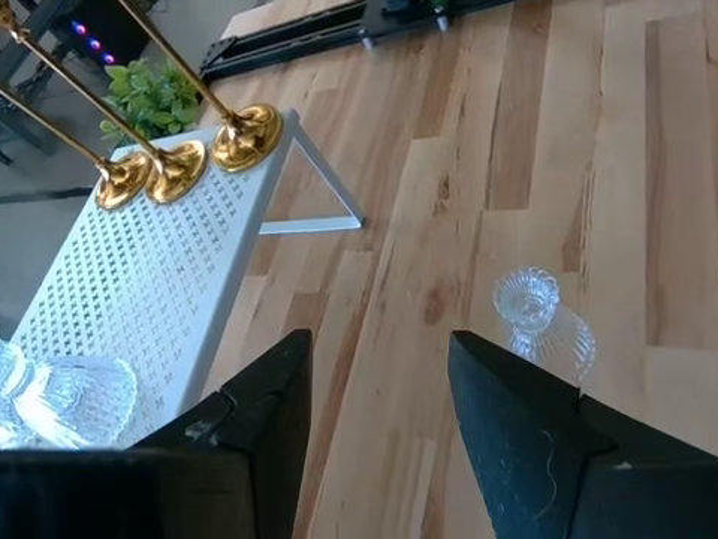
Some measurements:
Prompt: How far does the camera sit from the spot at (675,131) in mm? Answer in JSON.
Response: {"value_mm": 417}

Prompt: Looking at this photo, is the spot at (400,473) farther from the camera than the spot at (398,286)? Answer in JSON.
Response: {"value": false}

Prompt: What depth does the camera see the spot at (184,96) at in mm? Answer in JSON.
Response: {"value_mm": 615}

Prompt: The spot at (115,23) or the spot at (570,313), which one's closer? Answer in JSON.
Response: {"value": "spot at (570,313)"}

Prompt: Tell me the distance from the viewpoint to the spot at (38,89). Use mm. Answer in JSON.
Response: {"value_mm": 3380}

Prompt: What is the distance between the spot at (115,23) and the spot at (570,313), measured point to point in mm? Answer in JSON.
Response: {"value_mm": 3771}

